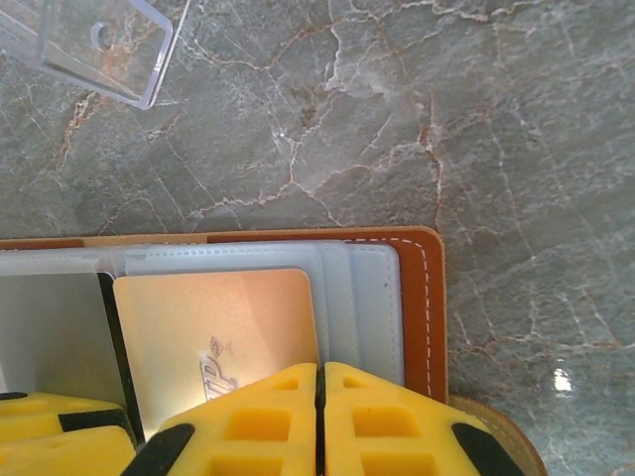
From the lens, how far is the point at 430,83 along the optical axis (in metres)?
0.080

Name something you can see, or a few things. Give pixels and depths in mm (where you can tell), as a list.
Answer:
- clear plastic case [99,45]
- brown card holder [427,297]: 86 mm
- tan-orange credit card [213,317]: 97 mm

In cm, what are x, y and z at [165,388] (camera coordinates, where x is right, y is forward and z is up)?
(-4.3, 10.6, -4.2)

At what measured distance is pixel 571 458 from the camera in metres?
0.087

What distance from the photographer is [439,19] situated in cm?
7.7

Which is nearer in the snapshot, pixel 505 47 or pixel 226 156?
pixel 505 47

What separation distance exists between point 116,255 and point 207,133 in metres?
0.041

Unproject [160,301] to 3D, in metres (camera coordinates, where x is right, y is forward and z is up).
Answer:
(-0.042, 0.101, -0.018)

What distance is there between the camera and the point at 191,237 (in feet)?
0.343

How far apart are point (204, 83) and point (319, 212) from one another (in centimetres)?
4.3

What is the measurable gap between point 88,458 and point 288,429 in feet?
0.171

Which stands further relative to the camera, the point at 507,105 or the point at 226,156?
the point at 226,156

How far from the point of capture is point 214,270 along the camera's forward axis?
0.095 m

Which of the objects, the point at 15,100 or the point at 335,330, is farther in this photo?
the point at 15,100

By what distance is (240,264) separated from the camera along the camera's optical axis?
94mm

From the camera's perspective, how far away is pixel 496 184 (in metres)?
0.080

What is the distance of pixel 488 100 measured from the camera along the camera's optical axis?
0.253 feet

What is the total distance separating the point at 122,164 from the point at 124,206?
0.012 m
